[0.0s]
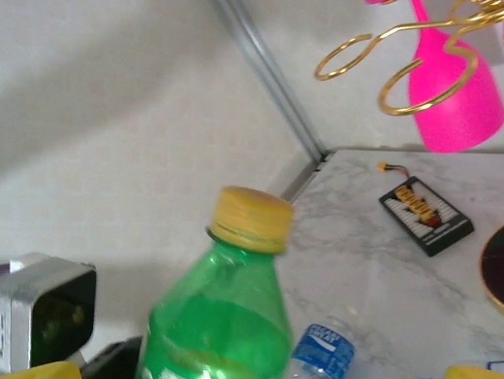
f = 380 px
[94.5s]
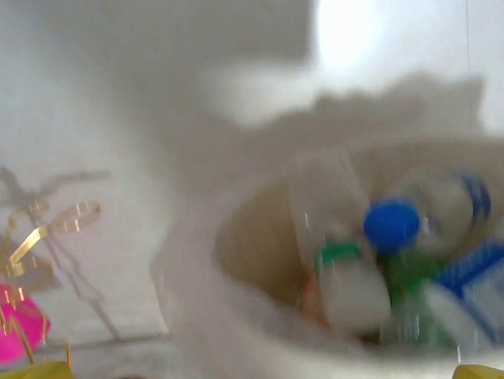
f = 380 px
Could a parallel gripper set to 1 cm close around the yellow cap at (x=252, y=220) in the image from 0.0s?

No

